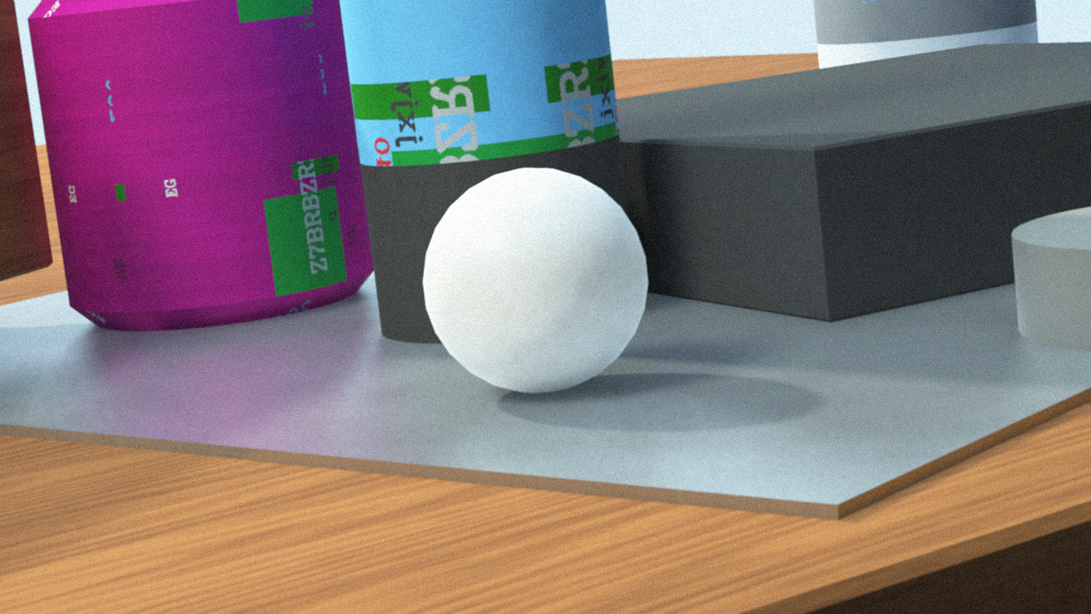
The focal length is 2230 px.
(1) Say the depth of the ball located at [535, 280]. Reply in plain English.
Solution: The distance from the camera to the ball located at [535, 280] is 15.9 inches.
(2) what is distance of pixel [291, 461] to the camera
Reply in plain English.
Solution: The distance from the camera to pixel [291, 461] is 15.7 inches.
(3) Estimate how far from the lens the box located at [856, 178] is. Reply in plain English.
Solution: From the lens, the box located at [856, 178] is about 18.3 inches away.
